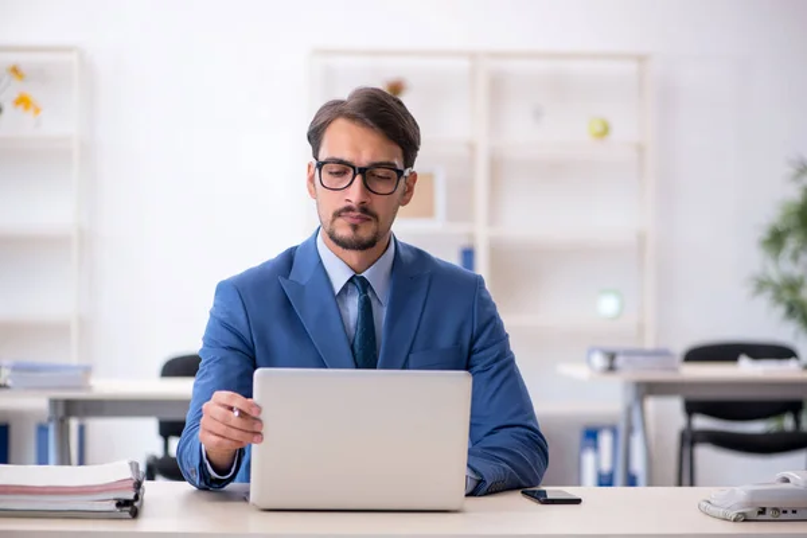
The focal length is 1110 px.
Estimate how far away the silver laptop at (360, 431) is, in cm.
161.1
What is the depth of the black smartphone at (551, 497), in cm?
183.8
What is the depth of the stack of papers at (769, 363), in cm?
478.1
